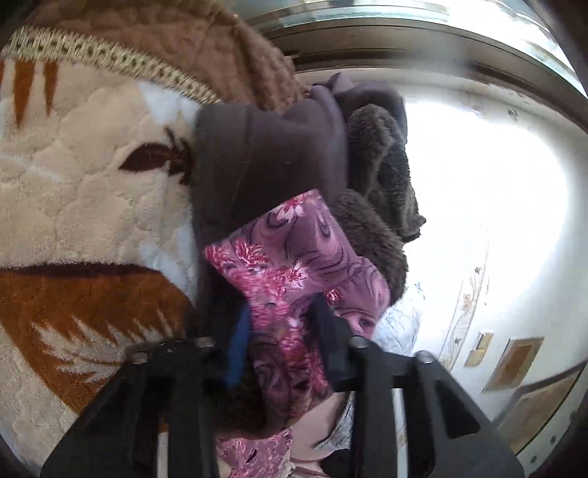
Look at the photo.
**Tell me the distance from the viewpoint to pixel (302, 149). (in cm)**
Roughly 13.0 cm.

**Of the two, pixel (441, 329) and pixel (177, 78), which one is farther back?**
Pixel (441, 329) is farther.

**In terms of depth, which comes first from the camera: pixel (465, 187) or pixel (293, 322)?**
Going with pixel (293, 322).

